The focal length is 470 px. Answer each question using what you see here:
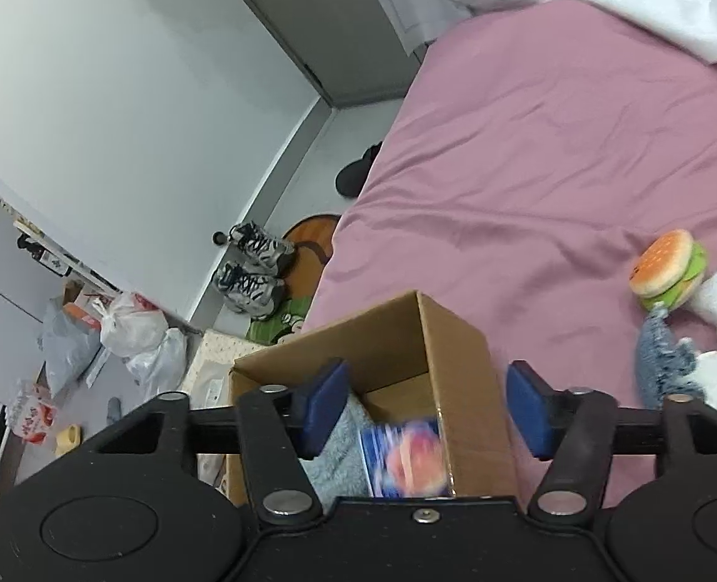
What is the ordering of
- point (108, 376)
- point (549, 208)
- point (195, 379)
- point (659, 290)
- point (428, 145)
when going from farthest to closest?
point (108, 376)
point (195, 379)
point (428, 145)
point (549, 208)
point (659, 290)

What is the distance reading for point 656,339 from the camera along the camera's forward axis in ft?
0.652

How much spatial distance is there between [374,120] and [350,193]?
0.329m

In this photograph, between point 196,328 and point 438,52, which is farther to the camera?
point 196,328

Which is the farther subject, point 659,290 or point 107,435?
point 659,290

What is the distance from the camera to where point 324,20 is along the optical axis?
125.6 centimetres

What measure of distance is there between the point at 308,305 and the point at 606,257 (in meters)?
0.911

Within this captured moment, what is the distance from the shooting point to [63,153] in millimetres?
982

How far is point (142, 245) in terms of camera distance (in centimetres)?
119.6

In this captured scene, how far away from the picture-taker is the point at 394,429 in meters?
0.259

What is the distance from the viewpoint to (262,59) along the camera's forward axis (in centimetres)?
137.2

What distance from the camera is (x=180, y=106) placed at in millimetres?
1203

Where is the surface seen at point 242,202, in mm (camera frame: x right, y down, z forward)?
(-368, -272, 1416)

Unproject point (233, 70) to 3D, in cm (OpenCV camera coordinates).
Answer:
(-40.8, -67.1, 130.2)

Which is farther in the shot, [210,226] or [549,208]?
[210,226]

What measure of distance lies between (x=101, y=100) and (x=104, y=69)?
0.282 feet

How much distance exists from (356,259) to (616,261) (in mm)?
228

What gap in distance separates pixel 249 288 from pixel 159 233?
1.074 ft

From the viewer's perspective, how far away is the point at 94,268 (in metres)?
1.249

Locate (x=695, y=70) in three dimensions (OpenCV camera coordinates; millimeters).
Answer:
(288, -191, 294)

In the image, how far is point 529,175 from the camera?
35.4cm

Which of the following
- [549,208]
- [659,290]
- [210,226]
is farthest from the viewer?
[210,226]

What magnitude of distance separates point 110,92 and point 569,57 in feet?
3.721
